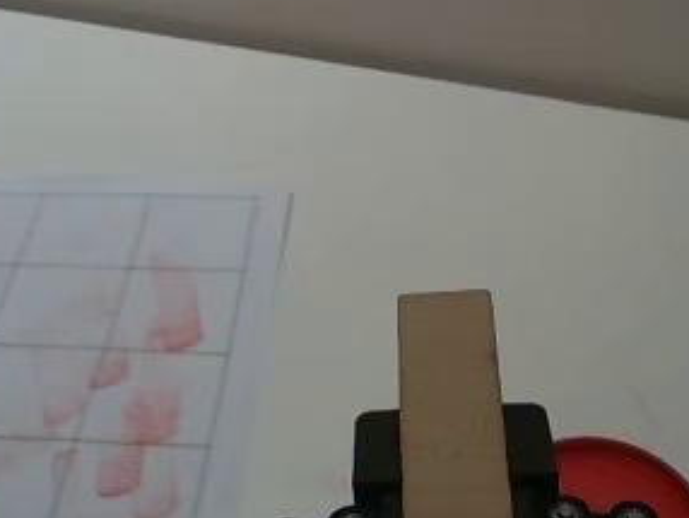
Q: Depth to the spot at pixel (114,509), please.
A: 12.2 inches
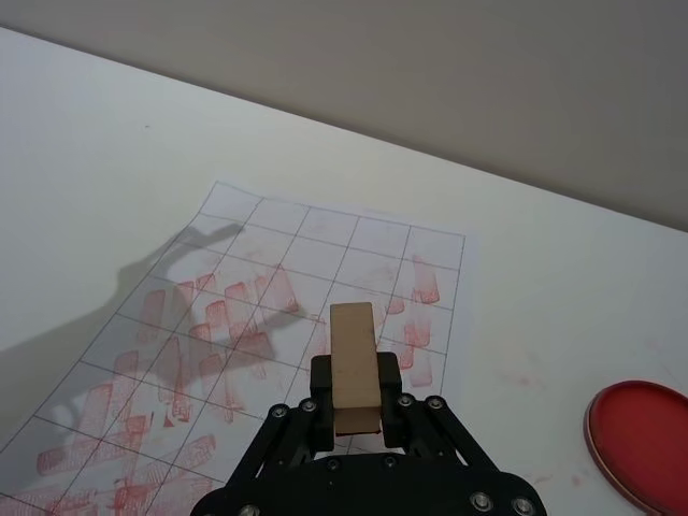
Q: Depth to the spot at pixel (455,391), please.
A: 10.3 inches
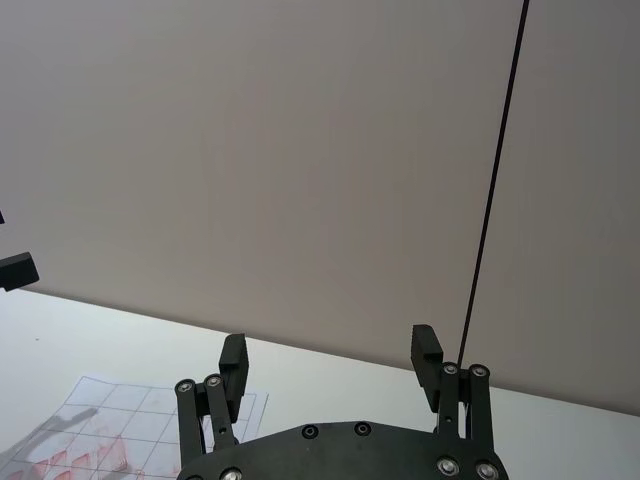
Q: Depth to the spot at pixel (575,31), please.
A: 11.9 inches
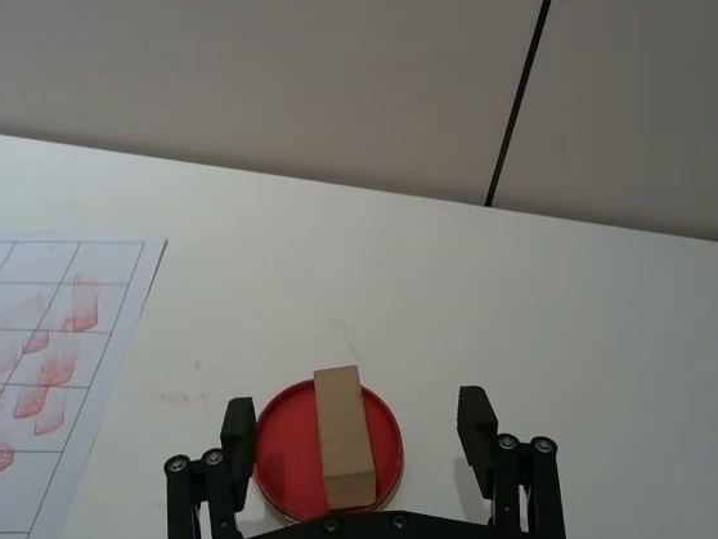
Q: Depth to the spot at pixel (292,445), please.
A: 9.5 inches
